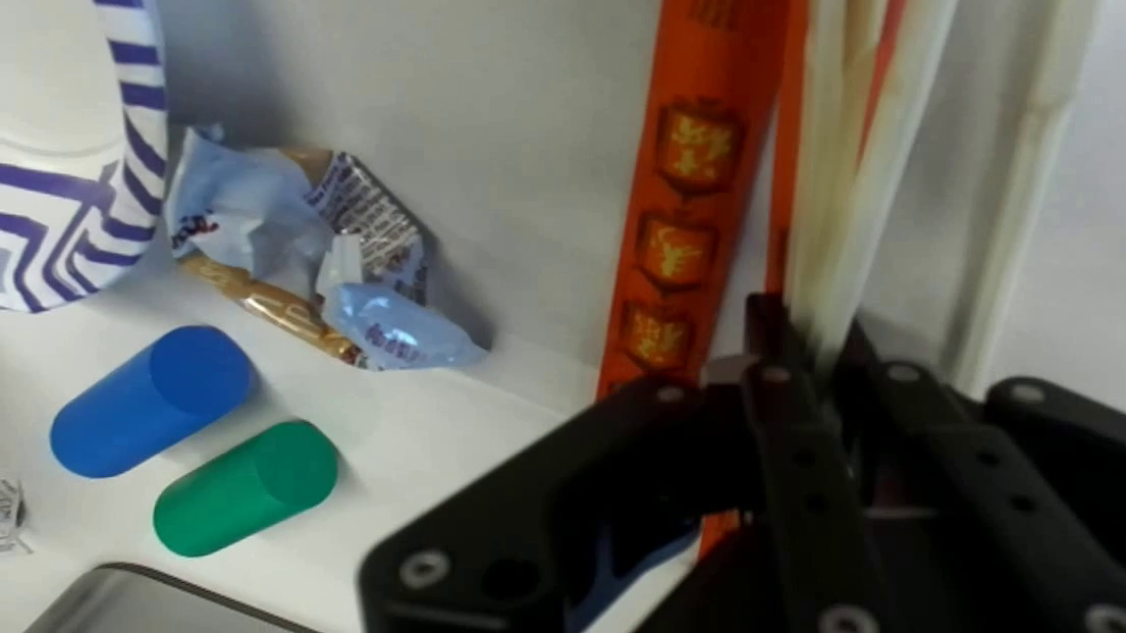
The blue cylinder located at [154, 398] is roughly 28 millimeters across.
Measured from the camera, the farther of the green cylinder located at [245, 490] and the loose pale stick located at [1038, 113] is the green cylinder.
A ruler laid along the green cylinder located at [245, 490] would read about 65 millimeters.
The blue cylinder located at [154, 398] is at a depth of 215 millimeters.
